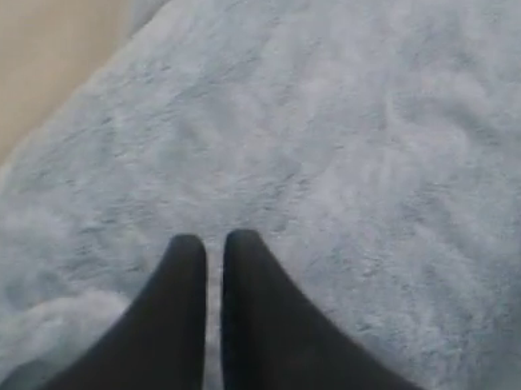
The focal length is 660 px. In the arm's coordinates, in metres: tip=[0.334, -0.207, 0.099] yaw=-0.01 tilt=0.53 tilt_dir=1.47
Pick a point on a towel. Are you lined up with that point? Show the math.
Towel: pixel (378, 66)
Where the gripper would land: (200, 281)
Error right in the image ≈ 0.067 m
Error up in the image ≈ 0.081 m
Image right, in the arm's axes = (cos(yaw), sin(yaw)) = (cos(-0.01), sin(-0.01)) = (1.000, -0.010)
Image up, in the arm's axes = (-sin(yaw), cos(yaw)) = (0.010, 1.000)
Move = error right * image right + error up * image up = 0.067 * (1.000, -0.010) + 0.081 * (0.010, 1.000) = (0.068, 0.080) m
Goal = tip + move = (0.334, -0.207) + (0.068, 0.080) = (0.402, -0.127) m
Distance to move = sqrt(0.068^2 + 0.080^2) = 0.105 m
Lined up (within 0.02 m)? 0.105 >= 0.02, so no
